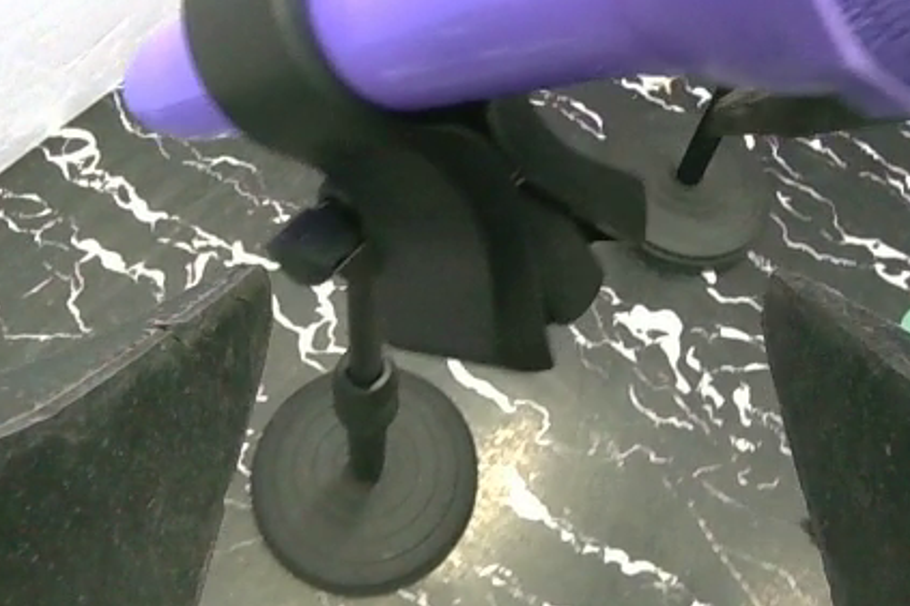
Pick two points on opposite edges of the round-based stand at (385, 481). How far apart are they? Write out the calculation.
Actual size ≈ 10.8 cm
Edge pixels: (252, 481), (476, 481)
Size in pixels = 476 − 252 = 224 px
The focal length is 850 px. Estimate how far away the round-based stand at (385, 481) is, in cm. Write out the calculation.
Depth = focal length × actual size / size in pixels = 850 × 10.8 / 224 = 41.0 cm
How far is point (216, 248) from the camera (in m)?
0.475
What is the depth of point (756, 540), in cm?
43.3
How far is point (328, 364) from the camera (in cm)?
44.8
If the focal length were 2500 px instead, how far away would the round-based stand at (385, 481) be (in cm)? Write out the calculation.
Depth = focal length × actual size / size in pixels = 2500 × 10.8 / 224 = 120.5 cm
